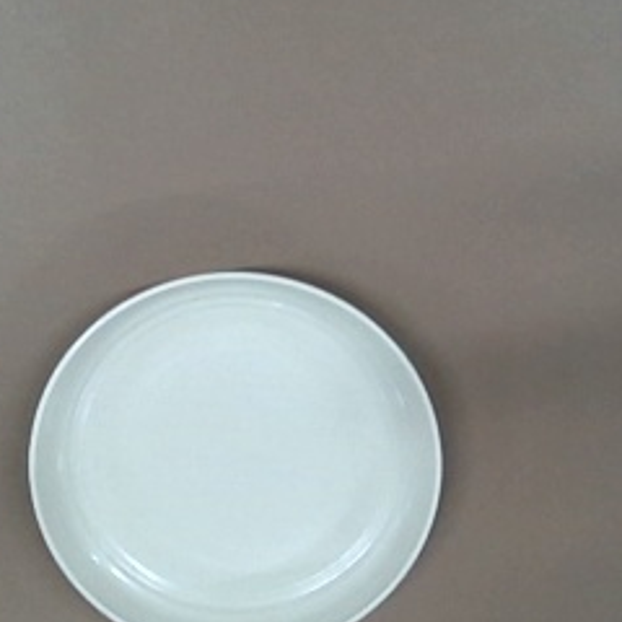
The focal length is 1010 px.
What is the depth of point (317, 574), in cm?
51.4
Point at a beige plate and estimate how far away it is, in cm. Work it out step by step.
Position in the image: (234, 465)
Endpoints: (29, 466), (441, 466)
Size in the image = 441 - 29 = 412 px
True size ~ 19.9 cm
Depth = focal length * true size / size in the image = 1010 * 19.9 / 412 = 48.8 cm
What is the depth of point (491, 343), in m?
0.496
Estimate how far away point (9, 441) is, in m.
0.503
